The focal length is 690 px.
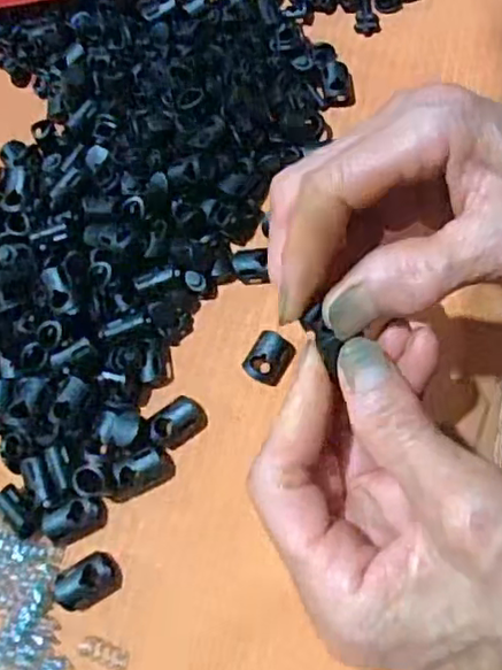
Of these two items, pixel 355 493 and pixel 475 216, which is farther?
pixel 355 493

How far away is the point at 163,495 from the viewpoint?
290 millimetres

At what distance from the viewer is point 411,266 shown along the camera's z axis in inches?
8.17

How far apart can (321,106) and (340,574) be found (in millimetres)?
201

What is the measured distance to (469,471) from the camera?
0.630ft

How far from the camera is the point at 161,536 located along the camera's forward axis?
0.287 meters

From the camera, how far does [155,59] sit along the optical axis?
0.313 metres

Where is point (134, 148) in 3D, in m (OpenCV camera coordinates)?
(-0.051, -0.084, 0.298)

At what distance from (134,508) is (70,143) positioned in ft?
0.538

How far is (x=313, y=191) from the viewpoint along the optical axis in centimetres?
20.9

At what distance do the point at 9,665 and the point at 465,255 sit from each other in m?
0.218

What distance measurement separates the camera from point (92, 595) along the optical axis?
282 mm

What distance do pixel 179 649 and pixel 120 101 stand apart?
22.2cm

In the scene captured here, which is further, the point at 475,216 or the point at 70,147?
the point at 70,147

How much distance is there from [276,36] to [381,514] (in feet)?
0.713

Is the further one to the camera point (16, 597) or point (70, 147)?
point (70, 147)

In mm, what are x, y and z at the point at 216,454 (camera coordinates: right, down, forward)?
(-13, 43, 289)

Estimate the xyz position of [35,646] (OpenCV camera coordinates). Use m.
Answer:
(-0.077, 0.107, 0.284)

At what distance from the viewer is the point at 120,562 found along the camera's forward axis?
0.287 m

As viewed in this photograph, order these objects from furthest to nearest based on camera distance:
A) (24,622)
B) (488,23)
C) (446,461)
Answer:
(488,23), (24,622), (446,461)

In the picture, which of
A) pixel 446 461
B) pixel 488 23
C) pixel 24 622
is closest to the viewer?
pixel 446 461

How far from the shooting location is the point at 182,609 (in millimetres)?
280
